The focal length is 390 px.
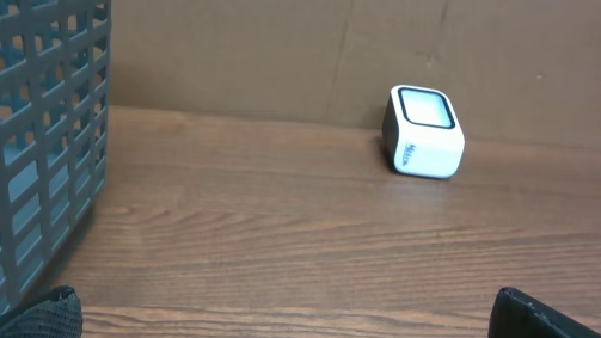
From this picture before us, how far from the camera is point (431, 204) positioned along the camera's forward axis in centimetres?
48.1

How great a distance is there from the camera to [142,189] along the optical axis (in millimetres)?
411

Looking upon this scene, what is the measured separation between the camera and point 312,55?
1.954 feet

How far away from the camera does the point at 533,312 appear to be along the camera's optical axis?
81 millimetres

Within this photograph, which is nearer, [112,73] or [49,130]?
[49,130]

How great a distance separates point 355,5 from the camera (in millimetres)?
568

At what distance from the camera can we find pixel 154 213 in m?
0.380

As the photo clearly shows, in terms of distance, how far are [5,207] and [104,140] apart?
14.0 cm

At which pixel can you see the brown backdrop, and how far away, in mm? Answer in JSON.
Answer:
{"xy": [256, 28], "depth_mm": 566}

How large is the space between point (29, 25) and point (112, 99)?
0.445m

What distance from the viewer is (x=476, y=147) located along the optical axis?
2.166 feet

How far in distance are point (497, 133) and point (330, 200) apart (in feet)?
1.357

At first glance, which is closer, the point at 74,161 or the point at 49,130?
the point at 49,130

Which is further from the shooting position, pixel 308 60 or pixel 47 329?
pixel 308 60

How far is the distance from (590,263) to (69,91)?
0.517 meters

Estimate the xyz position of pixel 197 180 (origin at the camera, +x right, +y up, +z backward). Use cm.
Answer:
(-11.9, -1.4, -44.2)

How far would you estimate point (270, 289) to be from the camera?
320 millimetres

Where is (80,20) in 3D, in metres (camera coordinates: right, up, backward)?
(-0.138, 0.093, -0.235)
